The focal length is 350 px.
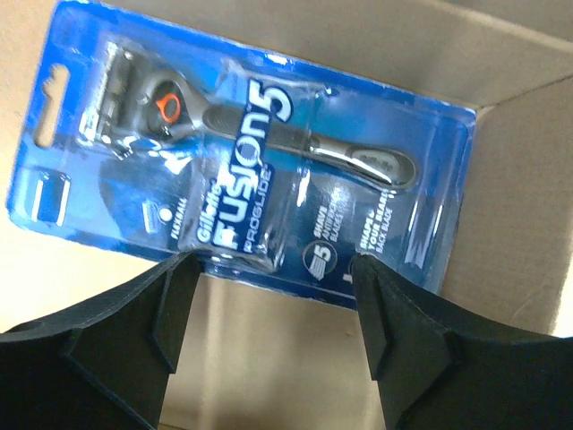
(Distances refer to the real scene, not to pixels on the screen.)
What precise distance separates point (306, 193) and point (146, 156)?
0.254 feet

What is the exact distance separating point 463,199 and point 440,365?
11.5 centimetres

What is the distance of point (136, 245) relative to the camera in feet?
0.547

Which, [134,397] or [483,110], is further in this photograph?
[483,110]

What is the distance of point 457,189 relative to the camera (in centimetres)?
16.3

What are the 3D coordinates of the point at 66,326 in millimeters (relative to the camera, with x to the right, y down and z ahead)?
(-48, 23, 74)

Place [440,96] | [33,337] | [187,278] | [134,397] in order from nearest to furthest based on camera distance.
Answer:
1. [33,337]
2. [134,397]
3. [187,278]
4. [440,96]

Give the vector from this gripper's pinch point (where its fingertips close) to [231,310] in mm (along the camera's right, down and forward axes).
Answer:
(-21, 25, 21)

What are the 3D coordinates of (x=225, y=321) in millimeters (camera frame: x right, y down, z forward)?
(-31, 49, 170)

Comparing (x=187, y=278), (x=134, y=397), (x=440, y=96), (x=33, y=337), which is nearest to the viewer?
(x=33, y=337)

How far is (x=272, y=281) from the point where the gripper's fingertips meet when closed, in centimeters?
1.9

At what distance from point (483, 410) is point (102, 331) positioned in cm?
7.6

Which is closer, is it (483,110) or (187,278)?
(187,278)

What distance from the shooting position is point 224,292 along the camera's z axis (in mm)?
170

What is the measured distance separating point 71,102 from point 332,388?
18.6 cm

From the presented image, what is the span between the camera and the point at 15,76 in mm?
169

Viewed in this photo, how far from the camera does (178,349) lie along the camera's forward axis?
12.9cm

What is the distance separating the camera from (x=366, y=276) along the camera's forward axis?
128 millimetres

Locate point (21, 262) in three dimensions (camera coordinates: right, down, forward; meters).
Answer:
(-0.133, 0.021, 0.172)

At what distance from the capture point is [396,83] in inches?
6.31

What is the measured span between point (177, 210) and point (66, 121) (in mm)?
69

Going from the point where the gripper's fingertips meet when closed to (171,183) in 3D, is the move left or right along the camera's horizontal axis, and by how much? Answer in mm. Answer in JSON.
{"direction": "left", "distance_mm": 49}

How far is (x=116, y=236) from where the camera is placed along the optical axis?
0.167 meters

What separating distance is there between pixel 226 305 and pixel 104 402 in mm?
93

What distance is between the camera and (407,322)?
0.085 metres

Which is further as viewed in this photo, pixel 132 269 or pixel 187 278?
pixel 132 269

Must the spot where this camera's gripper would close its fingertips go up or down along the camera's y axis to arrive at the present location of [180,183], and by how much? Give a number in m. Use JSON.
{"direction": "up", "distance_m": 0.036}
